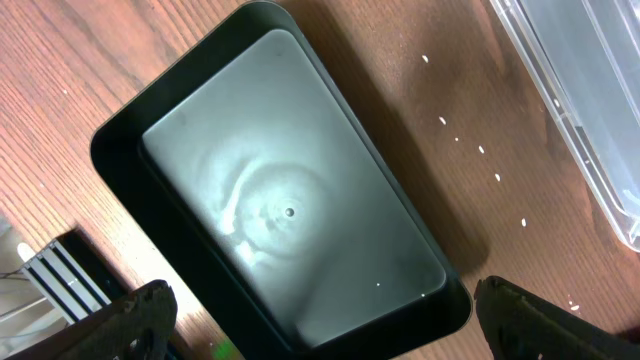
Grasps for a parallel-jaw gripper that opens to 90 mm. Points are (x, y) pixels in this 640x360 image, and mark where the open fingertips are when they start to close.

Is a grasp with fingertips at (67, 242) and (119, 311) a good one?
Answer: No

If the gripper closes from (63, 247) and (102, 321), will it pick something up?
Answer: No

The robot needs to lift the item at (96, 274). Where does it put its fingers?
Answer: [[52, 232], [106, 303]]

